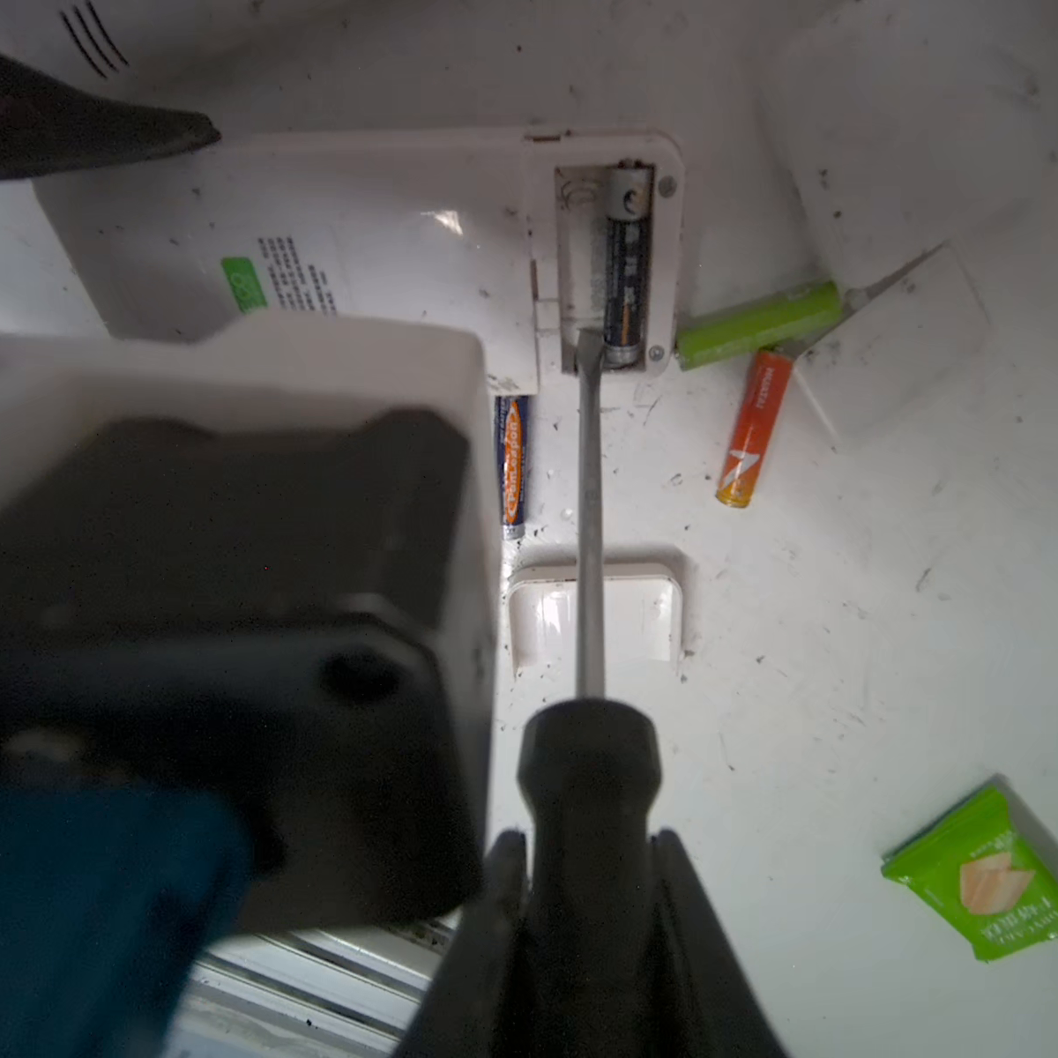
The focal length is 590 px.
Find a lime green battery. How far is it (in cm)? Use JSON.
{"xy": [756, 324], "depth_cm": 15.4}
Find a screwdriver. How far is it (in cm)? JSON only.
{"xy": [588, 512], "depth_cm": 11.9}
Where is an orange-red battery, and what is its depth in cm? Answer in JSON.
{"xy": [751, 430], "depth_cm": 16.3}
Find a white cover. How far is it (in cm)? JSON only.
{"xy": [640, 618], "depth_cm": 19.6}
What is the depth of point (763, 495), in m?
0.182
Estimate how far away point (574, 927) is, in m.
0.063
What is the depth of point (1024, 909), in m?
0.236
